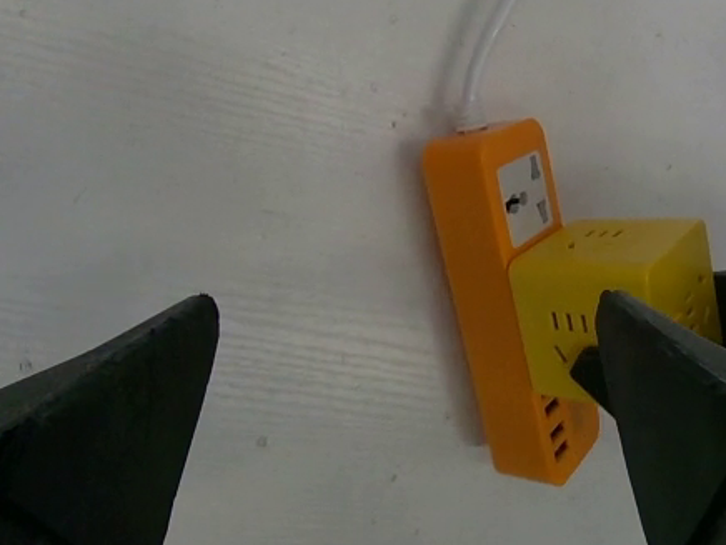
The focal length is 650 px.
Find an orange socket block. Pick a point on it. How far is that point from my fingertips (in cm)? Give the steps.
Where the fingertips would meet: pixel (407, 303), depth: about 14.8 cm
Orange socket block: pixel (490, 185), depth: about 24.9 cm
Forward = object depth - fingertip depth = 24.9 - 14.8 = 10.1 cm
Right of the fingertips: about 2.6 cm
Down from the fingertips: about -2.8 cm
Distance = sqrt(forward^2 + right^2 + down^2) = sqrt(10.1^2 + 2.6^2 + (-2.8)^2) = 10.8 cm
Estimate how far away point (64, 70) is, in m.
0.23
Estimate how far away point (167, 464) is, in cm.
12.1
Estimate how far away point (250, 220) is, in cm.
25.9
